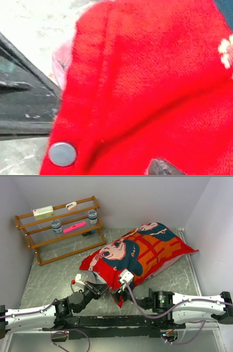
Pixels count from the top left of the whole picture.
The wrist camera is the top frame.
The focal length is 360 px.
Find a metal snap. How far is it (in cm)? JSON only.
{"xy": [62, 153], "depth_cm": 18.1}
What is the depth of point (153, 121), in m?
0.191
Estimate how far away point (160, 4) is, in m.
0.205
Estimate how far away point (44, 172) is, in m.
0.187
